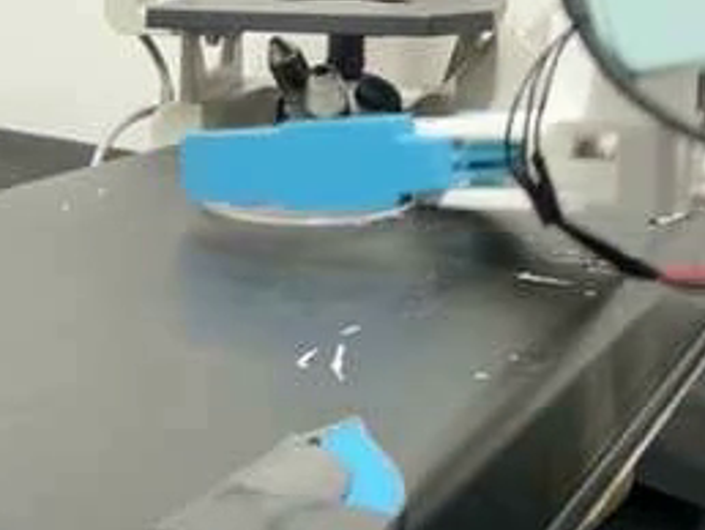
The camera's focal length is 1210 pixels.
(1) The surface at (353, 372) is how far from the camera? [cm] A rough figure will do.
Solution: 31 cm.
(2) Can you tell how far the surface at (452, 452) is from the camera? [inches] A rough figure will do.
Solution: 11 in.
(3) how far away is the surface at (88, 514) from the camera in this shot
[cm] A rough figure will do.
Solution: 23 cm.
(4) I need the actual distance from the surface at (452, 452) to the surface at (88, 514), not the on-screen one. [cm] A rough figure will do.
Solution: 8 cm.
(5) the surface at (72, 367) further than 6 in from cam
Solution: Yes.
